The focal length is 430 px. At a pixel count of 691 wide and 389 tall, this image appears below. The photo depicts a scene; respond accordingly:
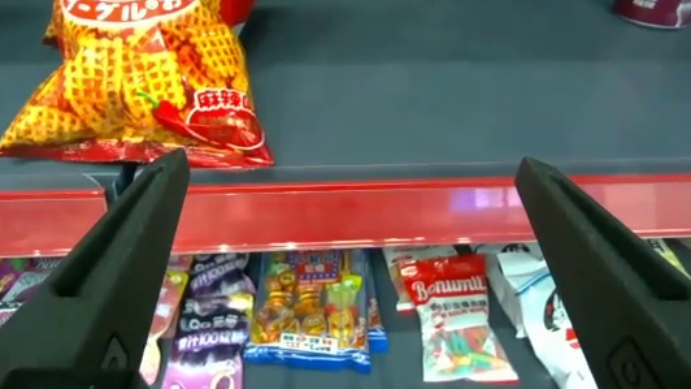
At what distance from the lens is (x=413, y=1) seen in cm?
42.4

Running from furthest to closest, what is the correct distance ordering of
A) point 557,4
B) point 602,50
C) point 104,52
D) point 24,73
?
point 557,4, point 602,50, point 24,73, point 104,52

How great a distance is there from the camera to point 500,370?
56.6 cm

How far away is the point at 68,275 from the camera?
0.079 m

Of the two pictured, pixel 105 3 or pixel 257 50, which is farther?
pixel 257 50

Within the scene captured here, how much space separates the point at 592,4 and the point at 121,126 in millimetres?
444

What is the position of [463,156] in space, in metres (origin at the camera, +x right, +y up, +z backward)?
(0.068, 0.022, -0.254)

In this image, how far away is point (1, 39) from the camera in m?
0.348

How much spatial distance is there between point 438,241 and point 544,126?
0.105m

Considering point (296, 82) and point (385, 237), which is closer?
point (385, 237)

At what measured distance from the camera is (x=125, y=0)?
21.3 cm

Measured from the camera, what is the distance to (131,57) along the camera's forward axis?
8.33 inches

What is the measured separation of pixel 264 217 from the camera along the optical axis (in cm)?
24.1

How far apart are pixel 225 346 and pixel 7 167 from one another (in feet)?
1.285

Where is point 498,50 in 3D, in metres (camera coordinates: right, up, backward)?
(0.126, 0.119, -0.358)

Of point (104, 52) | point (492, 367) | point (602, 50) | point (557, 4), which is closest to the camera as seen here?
point (104, 52)

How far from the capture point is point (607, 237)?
3.85 inches

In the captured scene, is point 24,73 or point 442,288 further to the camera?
point 442,288

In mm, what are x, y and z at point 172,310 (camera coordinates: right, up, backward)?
(-244, -163, -592)

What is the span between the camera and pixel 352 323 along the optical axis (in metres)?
0.570

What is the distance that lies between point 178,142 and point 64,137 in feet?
0.207

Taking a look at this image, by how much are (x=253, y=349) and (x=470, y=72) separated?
0.414 m

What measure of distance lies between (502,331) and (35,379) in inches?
24.60
